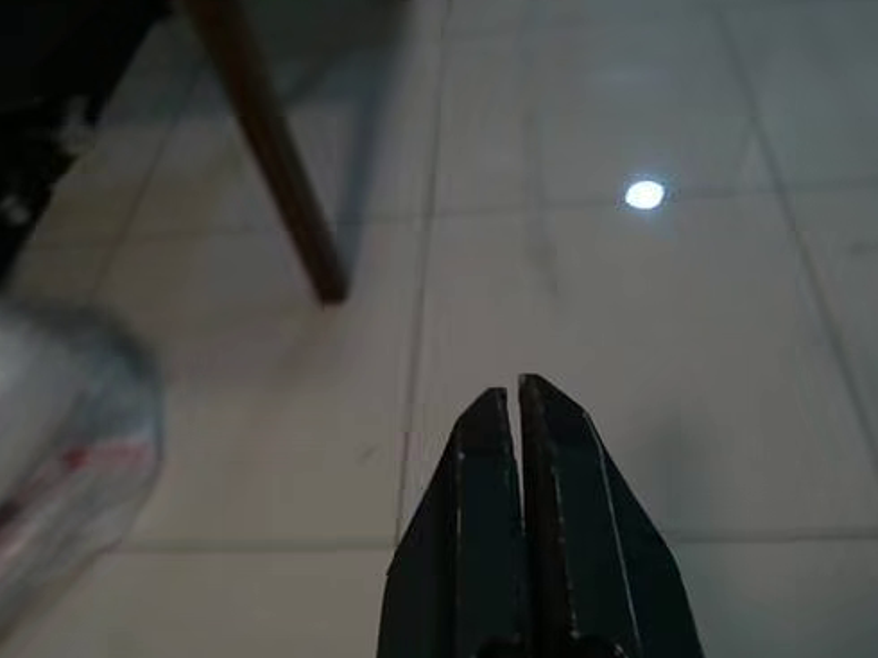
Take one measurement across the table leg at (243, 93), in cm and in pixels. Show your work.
Physical size: about 4.9 cm
Edge pixels: (229, 99), (269, 82)
Apparent size = sqrt((269 - 229)^2 + (99 - 82)^2) = 43 px
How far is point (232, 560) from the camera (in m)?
0.879
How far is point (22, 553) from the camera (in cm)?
83.6
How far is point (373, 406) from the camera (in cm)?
97.3
